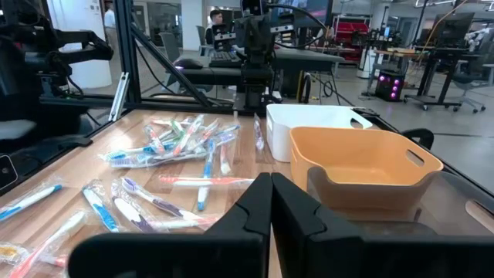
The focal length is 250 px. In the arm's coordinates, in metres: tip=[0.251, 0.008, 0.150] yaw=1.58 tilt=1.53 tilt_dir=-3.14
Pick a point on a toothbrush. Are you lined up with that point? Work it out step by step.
Toothbrush: pixel (14, 208)
Spot straight below the gripper: below the picture
Gap right in the picture ~ -0.301 m
Gap up in the picture ~ 0.167 m
Picture right, in the arm's axes = (cos(yaw), sin(yaw)) = (cos(1.58), sin(1.58)) = (-0.009, 1.000)
Picture up, in the arm's axes = (-sin(yaw), cos(yaw)) = (-1.000, -0.009)
Move = gap right * picture right + gap up * picture up = -0.301 * (-0.009, 1.000) + 0.167 * (-1.000, -0.009) = (-0.164, -0.303) m
New position = tip + move = (0.251, 0.008) + (-0.164, -0.303) = (0.087, -0.295) m
Distance to move = sqrt((-0.164)**2 + (-0.303)**2) = 0.345 m
Lined up (within 0.02 m)? 0.345 >= 0.02, so no
